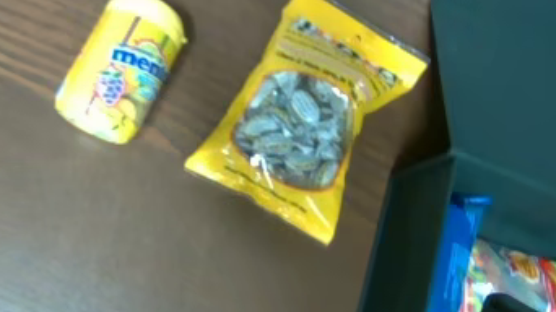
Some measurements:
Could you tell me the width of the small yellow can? 5.5 centimeters
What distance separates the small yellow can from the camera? 32.6 centimeters
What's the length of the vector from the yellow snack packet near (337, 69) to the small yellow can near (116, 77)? 15.6 centimeters
